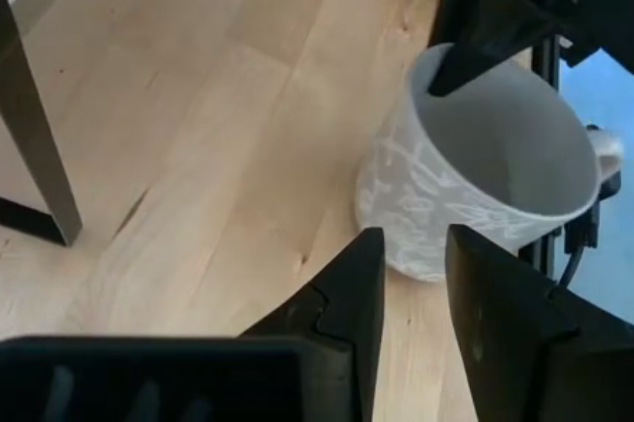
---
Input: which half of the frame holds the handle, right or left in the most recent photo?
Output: Right
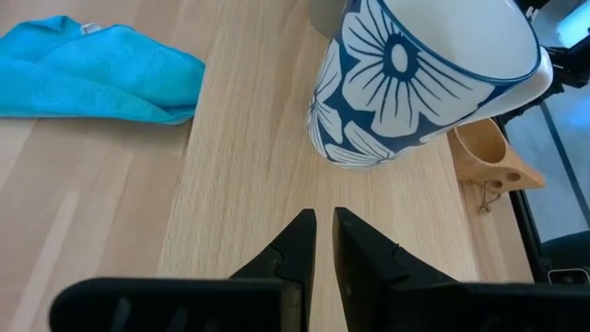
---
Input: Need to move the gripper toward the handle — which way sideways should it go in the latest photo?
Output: Right
